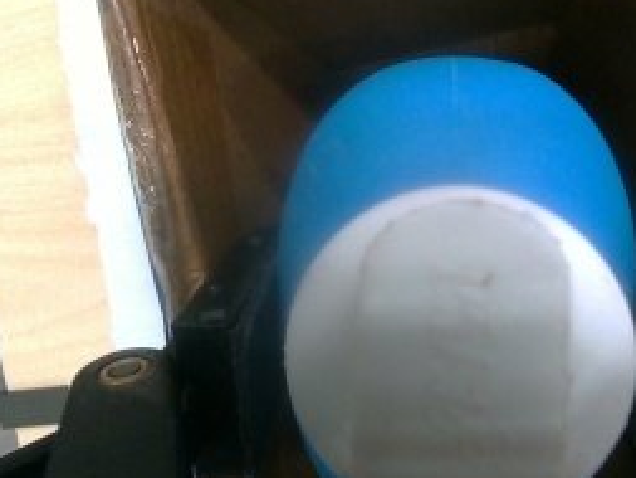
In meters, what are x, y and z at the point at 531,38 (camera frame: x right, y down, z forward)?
(0.088, -0.083, 0.214)

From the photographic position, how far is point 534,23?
8.17 inches

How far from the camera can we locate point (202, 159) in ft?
0.34

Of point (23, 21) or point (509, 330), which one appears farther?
point (23, 21)

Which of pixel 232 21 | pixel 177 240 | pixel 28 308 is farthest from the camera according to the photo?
pixel 28 308

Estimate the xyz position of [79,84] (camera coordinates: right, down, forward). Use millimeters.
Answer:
(-116, -76, 283)

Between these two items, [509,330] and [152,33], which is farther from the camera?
[152,33]

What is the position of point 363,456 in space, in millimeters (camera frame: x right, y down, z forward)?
(5, 26, 65)

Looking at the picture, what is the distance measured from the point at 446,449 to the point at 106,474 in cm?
3.6

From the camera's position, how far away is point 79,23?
0.28 meters

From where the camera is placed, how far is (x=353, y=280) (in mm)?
64

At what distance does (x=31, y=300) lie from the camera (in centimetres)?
32.3

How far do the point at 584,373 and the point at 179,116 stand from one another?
0.07 metres

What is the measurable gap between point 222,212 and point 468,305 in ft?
0.15

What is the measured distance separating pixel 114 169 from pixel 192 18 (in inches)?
7.56

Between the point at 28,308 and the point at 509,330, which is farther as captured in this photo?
the point at 28,308

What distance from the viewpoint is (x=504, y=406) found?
60 mm

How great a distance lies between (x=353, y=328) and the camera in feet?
0.21

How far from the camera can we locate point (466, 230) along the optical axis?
6.0cm

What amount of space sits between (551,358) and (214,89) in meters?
0.08

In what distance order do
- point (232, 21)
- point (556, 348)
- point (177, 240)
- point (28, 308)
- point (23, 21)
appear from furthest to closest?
point (28, 308), point (23, 21), point (232, 21), point (177, 240), point (556, 348)

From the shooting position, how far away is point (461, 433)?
0.203 feet
